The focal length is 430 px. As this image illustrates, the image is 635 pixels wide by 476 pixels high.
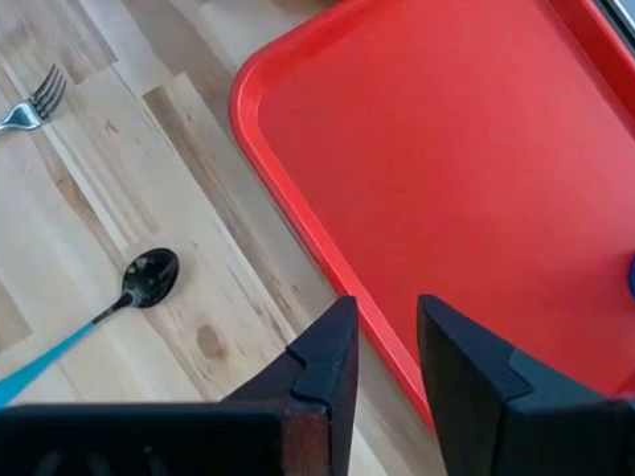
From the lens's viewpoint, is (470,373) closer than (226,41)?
Yes

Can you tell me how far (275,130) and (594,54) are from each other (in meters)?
0.320

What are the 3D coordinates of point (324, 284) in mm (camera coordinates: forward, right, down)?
(383, 7, 42)

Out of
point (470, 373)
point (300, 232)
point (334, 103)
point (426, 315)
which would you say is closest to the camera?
point (470, 373)

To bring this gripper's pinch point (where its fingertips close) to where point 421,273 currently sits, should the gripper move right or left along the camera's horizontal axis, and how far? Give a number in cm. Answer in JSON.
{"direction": "right", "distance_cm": 7.6}

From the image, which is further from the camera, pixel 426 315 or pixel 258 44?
pixel 258 44

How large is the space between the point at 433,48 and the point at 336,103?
110 mm

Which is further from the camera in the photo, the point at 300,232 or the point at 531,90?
the point at 531,90

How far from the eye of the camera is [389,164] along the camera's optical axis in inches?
15.48

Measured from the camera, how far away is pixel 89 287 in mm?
383

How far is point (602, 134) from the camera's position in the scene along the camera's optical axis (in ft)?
1.300

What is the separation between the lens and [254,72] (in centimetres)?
38.4

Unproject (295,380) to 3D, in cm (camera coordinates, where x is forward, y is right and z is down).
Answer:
(6.3, -0.3, 2.1)

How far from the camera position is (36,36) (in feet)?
1.341

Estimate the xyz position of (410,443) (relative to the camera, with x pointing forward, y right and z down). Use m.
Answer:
(0.367, 0.082, 0.180)

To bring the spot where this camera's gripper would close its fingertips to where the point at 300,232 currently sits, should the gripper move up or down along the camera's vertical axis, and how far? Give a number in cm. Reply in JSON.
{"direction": "up", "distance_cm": 2.4}

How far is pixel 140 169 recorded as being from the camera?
395 mm

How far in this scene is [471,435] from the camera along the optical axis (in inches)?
2.76

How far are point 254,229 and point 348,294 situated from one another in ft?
0.335

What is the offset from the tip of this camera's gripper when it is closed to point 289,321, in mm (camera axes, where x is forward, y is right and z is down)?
(272, -43, 55)

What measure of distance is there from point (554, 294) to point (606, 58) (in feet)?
0.771

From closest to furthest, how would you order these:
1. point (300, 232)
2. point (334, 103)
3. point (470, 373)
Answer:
point (470, 373) < point (300, 232) < point (334, 103)

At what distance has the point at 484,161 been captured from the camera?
39.3cm

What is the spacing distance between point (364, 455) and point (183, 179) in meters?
0.291

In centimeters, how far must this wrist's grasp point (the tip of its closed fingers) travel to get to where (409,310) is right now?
28.2

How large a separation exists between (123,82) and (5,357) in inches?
10.16

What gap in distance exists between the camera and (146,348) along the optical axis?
1.237 feet
